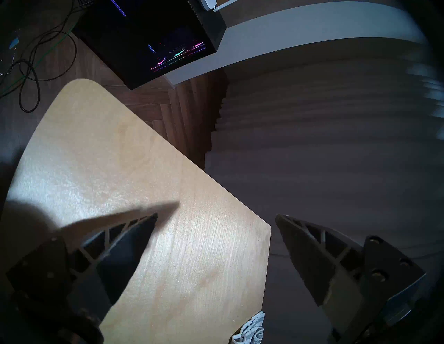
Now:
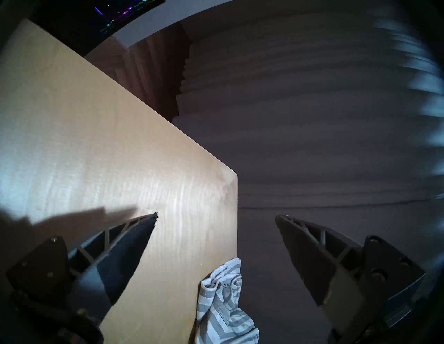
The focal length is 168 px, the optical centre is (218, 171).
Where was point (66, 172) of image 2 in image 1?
[156, 256]
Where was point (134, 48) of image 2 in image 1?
[179, 87]
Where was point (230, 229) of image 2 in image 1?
[260, 284]
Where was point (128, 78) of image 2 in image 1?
[171, 114]
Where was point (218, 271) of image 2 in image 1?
[246, 325]
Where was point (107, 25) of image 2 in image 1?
[159, 64]
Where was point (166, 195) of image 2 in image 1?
[219, 261]
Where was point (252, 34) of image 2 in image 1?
[288, 80]
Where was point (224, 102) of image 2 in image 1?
[256, 144]
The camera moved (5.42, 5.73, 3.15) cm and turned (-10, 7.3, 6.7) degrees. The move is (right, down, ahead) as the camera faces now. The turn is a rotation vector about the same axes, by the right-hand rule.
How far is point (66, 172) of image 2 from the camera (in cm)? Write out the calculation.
In image 1: (156, 256)
Lens distortion: too large to triangulate
Estimated depth ≈ 11.7 cm
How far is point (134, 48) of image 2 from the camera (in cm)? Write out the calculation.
In image 1: (179, 87)
Lens distortion: too large to triangulate
Estimated depth ≈ 109.3 cm
